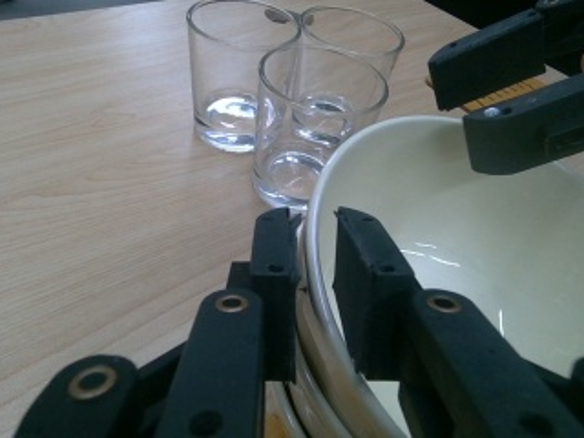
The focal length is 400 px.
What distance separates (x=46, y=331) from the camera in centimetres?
18.4

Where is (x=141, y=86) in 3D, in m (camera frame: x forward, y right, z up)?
(0.327, -0.127, 0.111)

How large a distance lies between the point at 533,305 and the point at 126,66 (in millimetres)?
347

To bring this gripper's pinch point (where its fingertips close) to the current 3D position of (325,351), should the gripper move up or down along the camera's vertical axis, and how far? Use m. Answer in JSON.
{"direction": "down", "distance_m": 0.019}

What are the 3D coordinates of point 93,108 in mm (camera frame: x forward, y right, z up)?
(298, -153, 85)

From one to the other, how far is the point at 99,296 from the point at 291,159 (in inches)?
5.00

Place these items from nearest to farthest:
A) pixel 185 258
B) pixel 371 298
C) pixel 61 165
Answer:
pixel 371 298 < pixel 185 258 < pixel 61 165

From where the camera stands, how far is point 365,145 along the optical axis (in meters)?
0.124

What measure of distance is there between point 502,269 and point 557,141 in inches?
3.08

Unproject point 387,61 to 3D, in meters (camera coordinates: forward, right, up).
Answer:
(0.260, 0.062, 0.103)

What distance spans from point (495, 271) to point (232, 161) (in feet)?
0.605

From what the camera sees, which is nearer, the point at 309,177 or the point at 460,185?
the point at 460,185

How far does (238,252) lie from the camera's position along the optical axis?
235 mm

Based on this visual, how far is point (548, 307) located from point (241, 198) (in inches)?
7.00

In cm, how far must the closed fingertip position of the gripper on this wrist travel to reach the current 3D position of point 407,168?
5.9

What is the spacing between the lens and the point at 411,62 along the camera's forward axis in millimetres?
445

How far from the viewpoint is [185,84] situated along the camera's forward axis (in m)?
0.339

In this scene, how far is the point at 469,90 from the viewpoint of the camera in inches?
6.25

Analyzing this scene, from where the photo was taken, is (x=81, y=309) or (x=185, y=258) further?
(x=185, y=258)

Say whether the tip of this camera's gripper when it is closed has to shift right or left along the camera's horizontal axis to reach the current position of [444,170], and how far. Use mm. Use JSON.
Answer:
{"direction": "right", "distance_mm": 54}

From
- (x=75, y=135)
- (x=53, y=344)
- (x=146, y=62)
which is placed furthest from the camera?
(x=146, y=62)

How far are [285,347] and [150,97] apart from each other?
0.294 meters

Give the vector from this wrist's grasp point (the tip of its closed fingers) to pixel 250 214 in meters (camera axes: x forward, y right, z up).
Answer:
(0.143, -0.031, 0.010)

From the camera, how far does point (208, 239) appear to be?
0.780 feet

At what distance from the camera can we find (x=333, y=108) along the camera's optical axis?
0.270 meters

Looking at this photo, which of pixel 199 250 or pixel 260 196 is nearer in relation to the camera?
pixel 199 250

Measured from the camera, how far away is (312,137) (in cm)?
21.1
